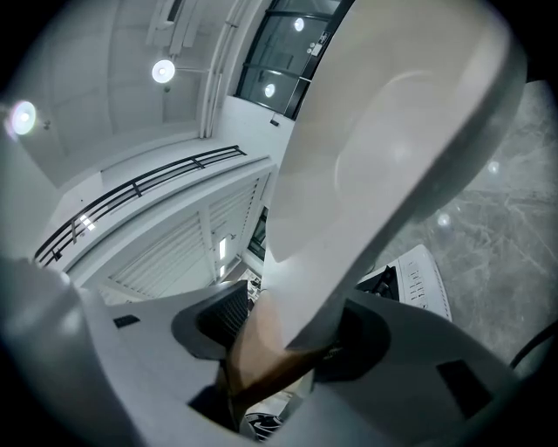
Q1. The spot at pixel x=177, y=236 and the spot at pixel x=261, y=133: which is further from the camera?
A1. spot at pixel x=261, y=133

Q2. The spot at pixel x=246, y=112 and the spot at pixel x=177, y=228: which is further from the camera?
A2. spot at pixel x=246, y=112

Q3. The spot at pixel x=181, y=226 and the spot at pixel x=205, y=119: which is further from the camera?
A3. spot at pixel x=205, y=119

Q4. What's the depth of the spot at pixel x=166, y=150 in this frame (m)? Number only.
A4. 2.40

Q5. What distance is there between the spot at pixel x=205, y=119 and the spot at pixel x=177, y=236 (m)? Number only.
A5. 3.16

Q6. Let me check the distance from the spot at pixel x=181, y=226 to the spot at pixel x=246, y=112. I need it in m. Number only.
A6. 2.94

